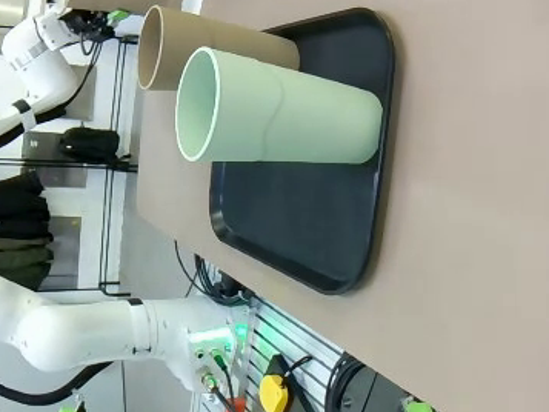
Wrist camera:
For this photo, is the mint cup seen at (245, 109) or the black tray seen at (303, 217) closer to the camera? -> the mint cup
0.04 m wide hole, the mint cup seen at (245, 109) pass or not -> no
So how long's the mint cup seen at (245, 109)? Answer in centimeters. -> 17.1 cm
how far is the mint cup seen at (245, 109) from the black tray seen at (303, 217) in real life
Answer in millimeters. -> 205 mm
